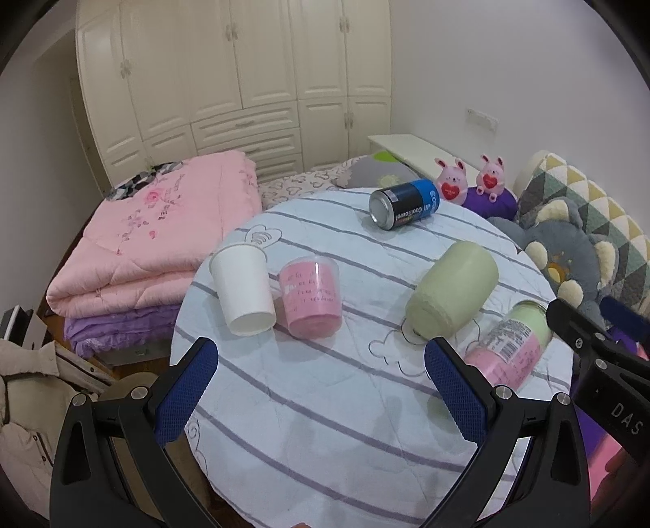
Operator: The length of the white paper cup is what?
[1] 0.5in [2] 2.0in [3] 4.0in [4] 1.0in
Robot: [3]
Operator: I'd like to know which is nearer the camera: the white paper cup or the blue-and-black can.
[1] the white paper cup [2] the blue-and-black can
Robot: [1]
